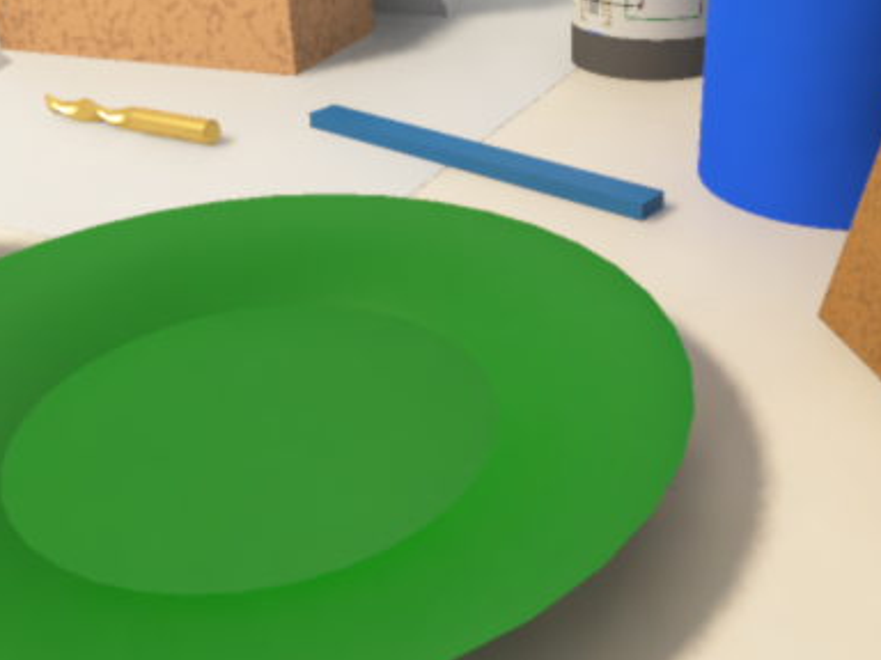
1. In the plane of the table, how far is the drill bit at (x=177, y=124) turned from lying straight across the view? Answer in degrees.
30
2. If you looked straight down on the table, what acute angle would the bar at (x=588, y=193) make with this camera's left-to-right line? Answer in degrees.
41
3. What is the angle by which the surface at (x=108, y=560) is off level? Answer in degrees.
0
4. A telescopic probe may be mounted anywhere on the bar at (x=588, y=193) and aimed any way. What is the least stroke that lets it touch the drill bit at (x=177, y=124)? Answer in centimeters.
2.8
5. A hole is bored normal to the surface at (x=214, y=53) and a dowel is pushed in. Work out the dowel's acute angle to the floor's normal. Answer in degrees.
90
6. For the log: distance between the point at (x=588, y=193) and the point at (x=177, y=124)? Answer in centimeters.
13.1
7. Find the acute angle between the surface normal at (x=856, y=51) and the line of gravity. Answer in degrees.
90
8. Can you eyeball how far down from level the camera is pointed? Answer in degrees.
30
